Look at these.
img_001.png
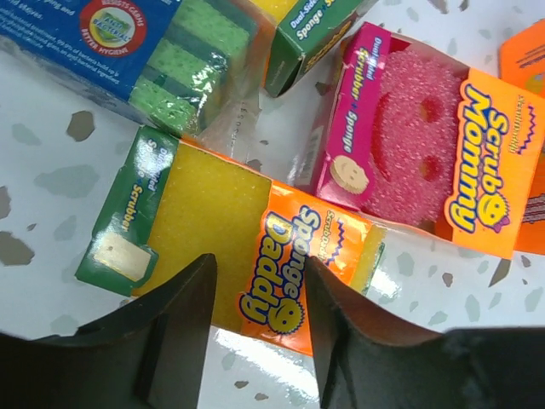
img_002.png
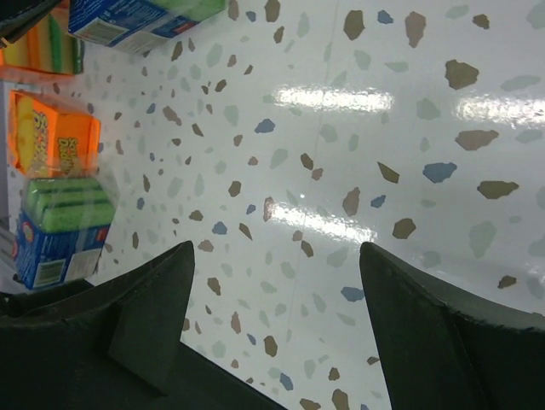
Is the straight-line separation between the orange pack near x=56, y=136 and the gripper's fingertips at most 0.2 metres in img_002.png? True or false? false
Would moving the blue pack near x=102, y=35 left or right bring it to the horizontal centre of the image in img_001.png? right
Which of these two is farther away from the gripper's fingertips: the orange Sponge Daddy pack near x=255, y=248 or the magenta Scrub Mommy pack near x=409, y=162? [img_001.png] the magenta Scrub Mommy pack
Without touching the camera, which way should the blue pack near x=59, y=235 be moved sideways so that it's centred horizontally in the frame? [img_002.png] right
